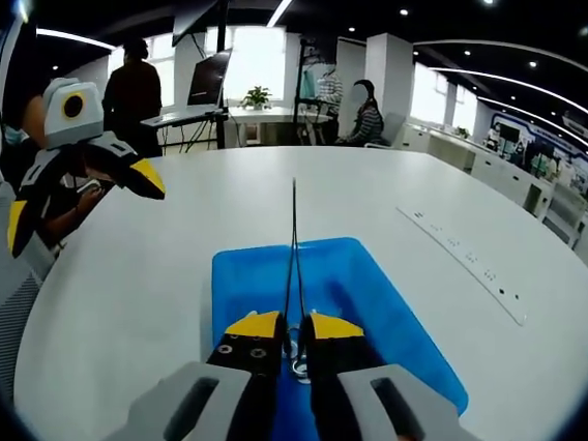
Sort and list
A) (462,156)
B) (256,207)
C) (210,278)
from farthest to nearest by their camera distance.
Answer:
(462,156), (256,207), (210,278)

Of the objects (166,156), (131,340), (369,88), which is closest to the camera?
(131,340)

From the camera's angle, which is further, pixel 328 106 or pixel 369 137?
pixel 328 106

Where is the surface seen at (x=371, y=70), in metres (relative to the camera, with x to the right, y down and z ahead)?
(1.519, -2.950, 3.378)

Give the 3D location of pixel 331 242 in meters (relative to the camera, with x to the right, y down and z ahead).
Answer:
(0.032, 0.019, 0.184)

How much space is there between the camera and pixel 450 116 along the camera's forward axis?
4355mm

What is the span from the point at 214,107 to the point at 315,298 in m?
0.730

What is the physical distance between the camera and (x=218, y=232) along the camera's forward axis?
271 millimetres

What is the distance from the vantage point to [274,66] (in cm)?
353.3

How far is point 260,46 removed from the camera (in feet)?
10.563

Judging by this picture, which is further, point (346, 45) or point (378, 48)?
point (346, 45)

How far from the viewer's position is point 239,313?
0.168 m

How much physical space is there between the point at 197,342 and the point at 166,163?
0.541 metres

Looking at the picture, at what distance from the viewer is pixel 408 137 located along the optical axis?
2809 millimetres

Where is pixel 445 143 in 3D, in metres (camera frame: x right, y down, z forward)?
(2.111, -1.064, 2.366)

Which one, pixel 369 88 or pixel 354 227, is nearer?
pixel 354 227

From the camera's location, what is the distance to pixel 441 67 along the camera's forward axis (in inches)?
134.91

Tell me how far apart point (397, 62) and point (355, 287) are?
4545 mm

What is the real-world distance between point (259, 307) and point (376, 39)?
15.754 ft

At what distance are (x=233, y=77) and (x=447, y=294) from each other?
4531mm

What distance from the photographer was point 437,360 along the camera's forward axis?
3.41 inches

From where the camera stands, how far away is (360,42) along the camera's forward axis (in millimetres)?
3404

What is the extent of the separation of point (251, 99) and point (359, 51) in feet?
9.783
